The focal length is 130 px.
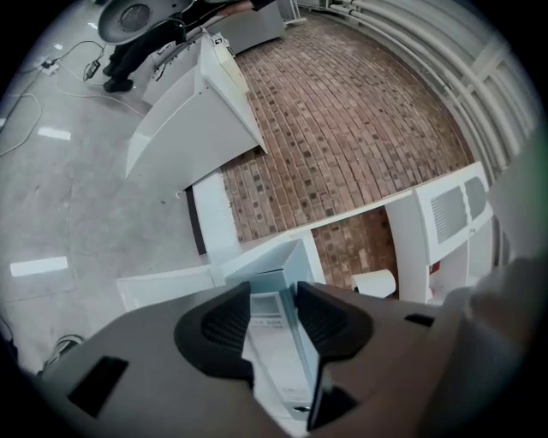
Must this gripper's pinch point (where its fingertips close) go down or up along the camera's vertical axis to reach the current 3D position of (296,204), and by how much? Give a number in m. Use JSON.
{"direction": "up", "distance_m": 0.140}

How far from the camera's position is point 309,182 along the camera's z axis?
2.450 feet

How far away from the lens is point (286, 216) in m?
0.783

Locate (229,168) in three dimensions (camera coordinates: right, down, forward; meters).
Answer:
(-0.327, -0.368, 0.901)

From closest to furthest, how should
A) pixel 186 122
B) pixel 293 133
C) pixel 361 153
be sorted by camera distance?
pixel 186 122 → pixel 361 153 → pixel 293 133

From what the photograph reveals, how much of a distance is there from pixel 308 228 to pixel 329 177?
437mm

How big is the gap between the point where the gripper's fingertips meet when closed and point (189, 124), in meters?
0.638

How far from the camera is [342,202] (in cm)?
69.3

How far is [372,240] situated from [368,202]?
0.738 ft

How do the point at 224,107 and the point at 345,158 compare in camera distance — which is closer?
the point at 224,107

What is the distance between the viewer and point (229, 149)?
2.225ft

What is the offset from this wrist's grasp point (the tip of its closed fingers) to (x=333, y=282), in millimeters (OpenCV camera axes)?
(352, 337, 587)

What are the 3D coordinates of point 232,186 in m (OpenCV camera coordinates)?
(-0.297, -0.226, 0.891)

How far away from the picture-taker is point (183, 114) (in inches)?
13.67

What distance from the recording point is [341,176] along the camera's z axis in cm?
69.5

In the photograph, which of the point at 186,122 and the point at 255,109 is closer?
the point at 186,122

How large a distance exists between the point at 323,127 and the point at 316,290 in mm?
963

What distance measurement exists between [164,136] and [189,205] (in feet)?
2.095

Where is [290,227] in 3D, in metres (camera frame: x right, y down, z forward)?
(0.101, 0.058, 0.775)

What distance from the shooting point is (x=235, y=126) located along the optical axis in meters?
0.527

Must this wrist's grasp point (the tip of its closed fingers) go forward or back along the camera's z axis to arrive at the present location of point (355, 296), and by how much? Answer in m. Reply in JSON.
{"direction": "back", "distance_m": 0.051}

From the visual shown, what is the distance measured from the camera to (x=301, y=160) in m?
0.760

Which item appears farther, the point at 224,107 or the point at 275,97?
the point at 275,97

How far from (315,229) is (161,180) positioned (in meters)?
1.010

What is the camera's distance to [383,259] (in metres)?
0.616

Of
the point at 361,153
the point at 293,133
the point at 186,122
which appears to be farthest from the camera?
the point at 293,133

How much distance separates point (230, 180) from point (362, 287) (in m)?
0.991
